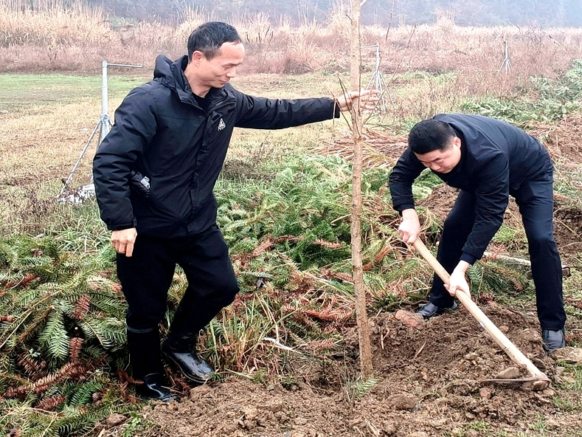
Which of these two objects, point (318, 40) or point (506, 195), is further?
point (318, 40)

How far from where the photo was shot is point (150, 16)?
38.9 metres

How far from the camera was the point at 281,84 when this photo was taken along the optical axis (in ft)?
57.2

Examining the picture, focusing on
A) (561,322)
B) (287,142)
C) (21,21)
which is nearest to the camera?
(561,322)

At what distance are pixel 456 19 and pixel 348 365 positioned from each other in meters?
57.4

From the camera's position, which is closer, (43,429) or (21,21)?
(43,429)

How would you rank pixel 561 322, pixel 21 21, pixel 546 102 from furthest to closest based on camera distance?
pixel 21 21 → pixel 546 102 → pixel 561 322

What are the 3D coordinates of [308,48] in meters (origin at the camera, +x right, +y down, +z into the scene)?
(0.64, -6.14, 21.63)

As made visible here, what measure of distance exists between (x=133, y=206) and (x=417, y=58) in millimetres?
21670

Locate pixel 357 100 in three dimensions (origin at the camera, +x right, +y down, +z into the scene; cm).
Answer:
(32, -57, 289)

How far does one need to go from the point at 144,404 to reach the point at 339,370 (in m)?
1.12

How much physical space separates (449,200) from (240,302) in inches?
123

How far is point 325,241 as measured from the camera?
4963 millimetres

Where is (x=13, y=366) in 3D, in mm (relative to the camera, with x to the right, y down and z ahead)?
(-1514, 807, 3259)

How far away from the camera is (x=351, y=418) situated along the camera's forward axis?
112 inches

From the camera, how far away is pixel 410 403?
2934 mm

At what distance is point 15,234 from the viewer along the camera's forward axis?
15.7 feet

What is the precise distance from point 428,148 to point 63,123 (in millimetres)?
9577

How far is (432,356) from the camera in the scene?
3.53 metres

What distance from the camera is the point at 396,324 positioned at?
3.85 meters

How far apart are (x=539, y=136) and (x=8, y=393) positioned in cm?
809

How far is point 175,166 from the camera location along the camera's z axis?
286 cm

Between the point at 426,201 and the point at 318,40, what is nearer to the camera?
the point at 426,201
